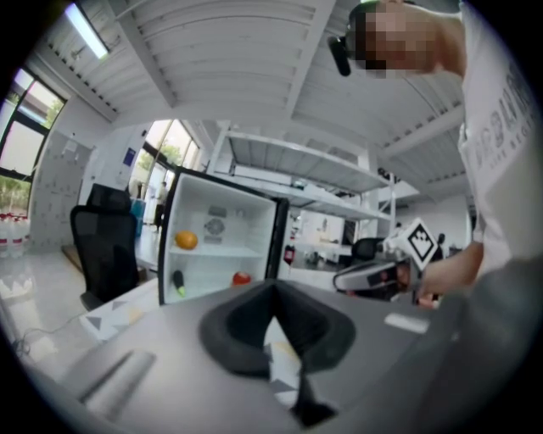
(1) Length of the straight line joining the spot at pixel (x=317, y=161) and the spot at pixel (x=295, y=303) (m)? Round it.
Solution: about 1.36 meters
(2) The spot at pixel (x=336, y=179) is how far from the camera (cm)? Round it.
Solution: about 152 centimeters
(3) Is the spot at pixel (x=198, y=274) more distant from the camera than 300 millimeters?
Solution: yep
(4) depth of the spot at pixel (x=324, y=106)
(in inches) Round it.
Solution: about 56 inches
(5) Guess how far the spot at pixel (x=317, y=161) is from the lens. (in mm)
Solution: about 1200 millimeters
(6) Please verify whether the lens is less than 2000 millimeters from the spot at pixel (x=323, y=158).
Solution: yep
